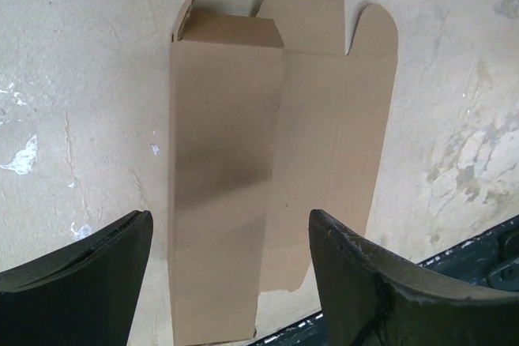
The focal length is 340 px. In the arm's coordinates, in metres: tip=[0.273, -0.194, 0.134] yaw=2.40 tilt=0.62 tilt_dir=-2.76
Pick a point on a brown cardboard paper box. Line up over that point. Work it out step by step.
Brown cardboard paper box: pixel (270, 160)
Spot straight below the gripper: (215, 194)
Error right in the picture ~ 0.027 m
Error up in the picture ~ 0.017 m
Picture right, in the arm's axes = (cos(yaw), sin(yaw)) = (cos(2.40), sin(2.40)) = (-0.737, 0.675)
Picture up, in the arm's axes = (-sin(yaw), cos(yaw)) = (-0.675, -0.737)
Move = error right * picture right + error up * picture up = 0.027 * (-0.737, 0.675) + 0.017 * (-0.675, -0.737) = (-0.031, 0.006) m
New position = tip + move = (0.273, -0.194) + (-0.031, 0.006) = (0.242, -0.188) m
Length of the move = sqrt((-0.031)**2 + 0.006**2) = 0.032 m
Lined up before moving (within 0.02 m)? 0.032 >= 0.02, so no
